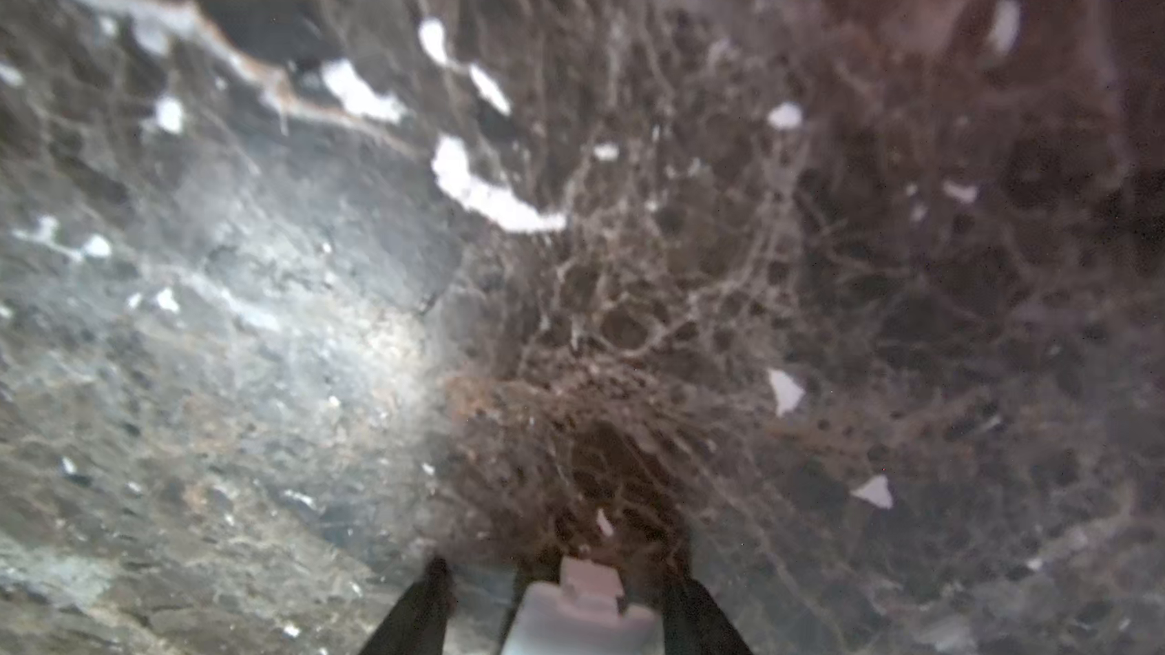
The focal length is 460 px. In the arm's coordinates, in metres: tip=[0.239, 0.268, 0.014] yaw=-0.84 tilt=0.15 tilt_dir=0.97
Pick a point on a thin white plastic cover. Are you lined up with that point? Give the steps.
Thin white plastic cover: pixel (572, 647)
Spot straight below the gripper: (545, 607)
Error right in the picture: about 0.005 m
Error up in the picture: about 0.000 m
Picture right, in the arm's axes = (cos(yaw), sin(yaw)) = (cos(-0.84), sin(-0.84)) = (0.667, -0.745)
Picture up, in the arm's axes = (-sin(yaw), cos(yaw)) = (0.745, 0.667)
Move = error right * picture right + error up * picture up = 0.005 * (0.667, -0.745) + 0.000 * (0.745, 0.667) = (0.003, -0.004) m
New position = tip + move = (0.239, 0.268) + (0.003, -0.004) = (0.242, 0.264) m
Length of the move = sqrt(0.003^2 + (-0.004)^2) = 0.005 m
Lined up (within 0.02 m)? 0.005 < 0.02, so yes
